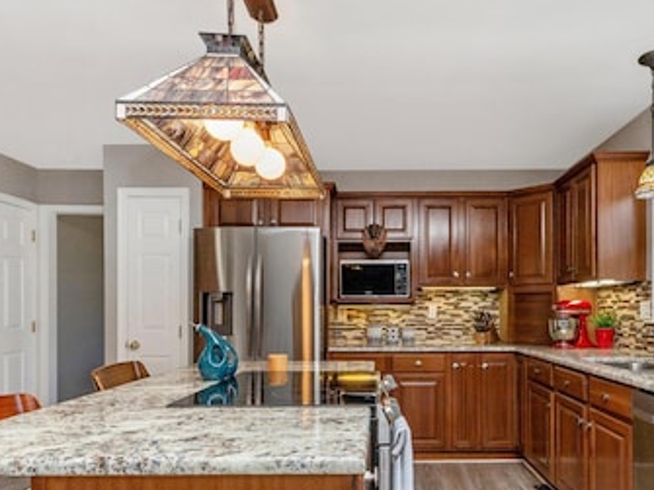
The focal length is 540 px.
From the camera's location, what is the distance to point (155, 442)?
43.9 inches

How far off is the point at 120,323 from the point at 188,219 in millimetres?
954

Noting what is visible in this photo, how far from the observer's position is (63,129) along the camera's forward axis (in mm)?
4138

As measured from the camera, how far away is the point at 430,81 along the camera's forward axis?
120 inches

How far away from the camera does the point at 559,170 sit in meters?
4.71

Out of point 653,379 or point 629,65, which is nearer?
point 653,379

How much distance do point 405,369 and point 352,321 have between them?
0.84 m

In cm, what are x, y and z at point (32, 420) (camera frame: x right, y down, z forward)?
(-76, 47, 144)

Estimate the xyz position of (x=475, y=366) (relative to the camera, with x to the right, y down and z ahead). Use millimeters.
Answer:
(1187, 966, 4074)

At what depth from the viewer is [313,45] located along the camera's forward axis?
2.72m

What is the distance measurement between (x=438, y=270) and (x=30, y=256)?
3541mm

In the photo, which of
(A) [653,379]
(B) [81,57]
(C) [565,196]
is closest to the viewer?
(A) [653,379]

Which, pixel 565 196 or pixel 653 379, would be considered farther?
pixel 565 196

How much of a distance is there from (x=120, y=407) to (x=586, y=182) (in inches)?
123

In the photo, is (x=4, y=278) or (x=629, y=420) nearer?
(x=629, y=420)

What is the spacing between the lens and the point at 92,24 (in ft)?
8.69

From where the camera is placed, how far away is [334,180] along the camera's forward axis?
496 centimetres

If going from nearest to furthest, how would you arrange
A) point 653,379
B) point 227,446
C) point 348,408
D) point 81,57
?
point 227,446 < point 348,408 < point 653,379 < point 81,57

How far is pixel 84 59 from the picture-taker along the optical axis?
302 cm

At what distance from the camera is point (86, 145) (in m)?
4.50

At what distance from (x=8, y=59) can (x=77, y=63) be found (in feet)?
1.08

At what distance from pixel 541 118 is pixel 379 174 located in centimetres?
167

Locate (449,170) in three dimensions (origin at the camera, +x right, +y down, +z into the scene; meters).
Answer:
(1.12, -0.63, 4.82)
